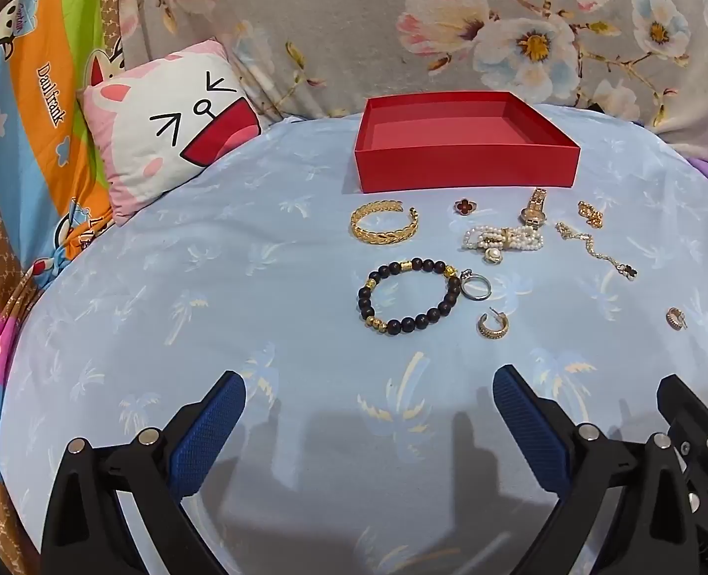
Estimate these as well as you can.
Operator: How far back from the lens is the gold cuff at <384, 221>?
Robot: 25.9 centimeters
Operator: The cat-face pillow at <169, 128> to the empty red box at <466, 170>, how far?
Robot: 49.8 centimeters
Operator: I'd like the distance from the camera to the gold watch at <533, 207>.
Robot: 23.5 centimeters
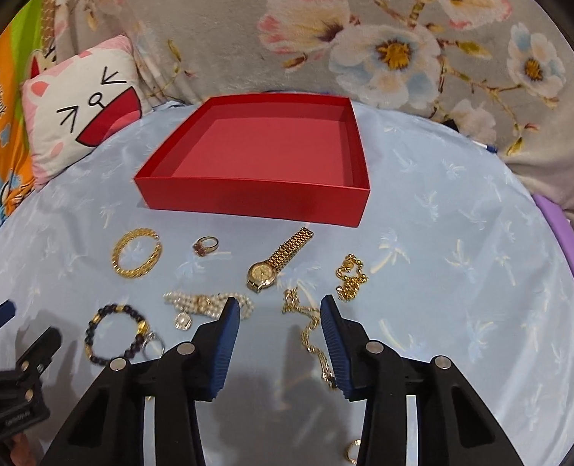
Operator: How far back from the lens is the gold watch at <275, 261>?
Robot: 19.6 centimeters
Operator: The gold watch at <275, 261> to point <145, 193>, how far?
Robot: 16.5 centimeters
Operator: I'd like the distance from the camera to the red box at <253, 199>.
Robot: 21.4 centimeters
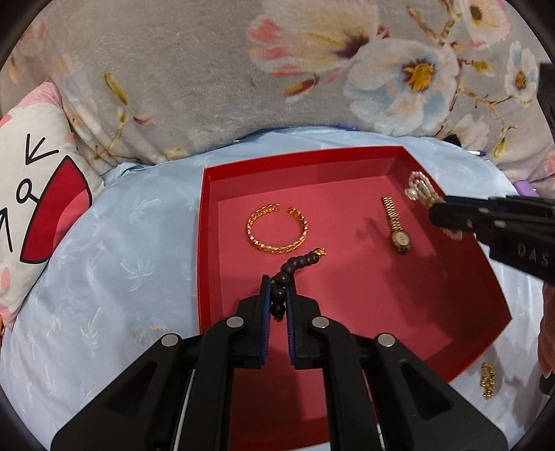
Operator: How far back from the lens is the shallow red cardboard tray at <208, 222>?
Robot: 18.4 centimeters
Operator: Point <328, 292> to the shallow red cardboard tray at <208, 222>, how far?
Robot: 12.1 centimeters
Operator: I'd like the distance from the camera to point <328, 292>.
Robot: 17.0 centimeters
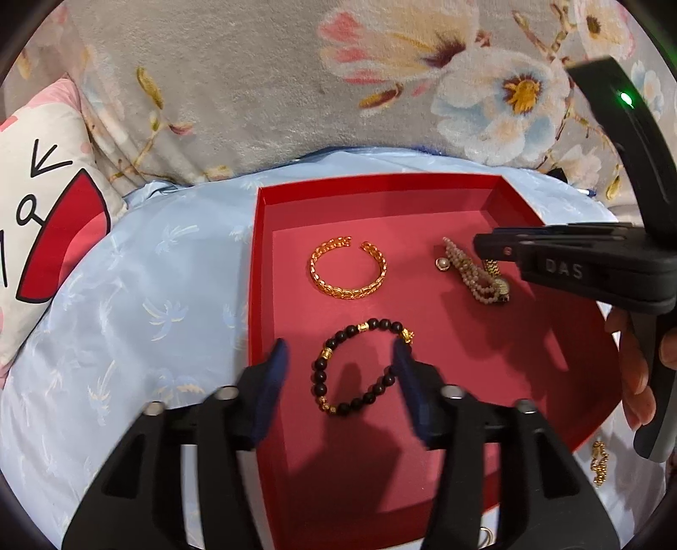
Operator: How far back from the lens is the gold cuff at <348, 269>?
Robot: 20.4 centimeters
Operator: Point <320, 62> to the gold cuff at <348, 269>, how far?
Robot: 22.9 centimeters
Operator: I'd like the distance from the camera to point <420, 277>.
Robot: 19.9 centimeters
